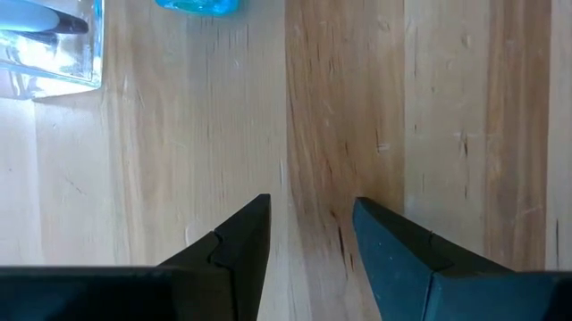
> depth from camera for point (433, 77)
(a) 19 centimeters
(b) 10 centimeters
b
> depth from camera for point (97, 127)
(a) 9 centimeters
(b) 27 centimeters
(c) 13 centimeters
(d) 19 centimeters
c
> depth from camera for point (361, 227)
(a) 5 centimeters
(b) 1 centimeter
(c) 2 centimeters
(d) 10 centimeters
d
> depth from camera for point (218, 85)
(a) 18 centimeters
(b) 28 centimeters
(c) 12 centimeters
c
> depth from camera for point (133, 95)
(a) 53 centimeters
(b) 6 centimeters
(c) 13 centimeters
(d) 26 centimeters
c
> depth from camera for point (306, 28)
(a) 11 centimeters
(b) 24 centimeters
a
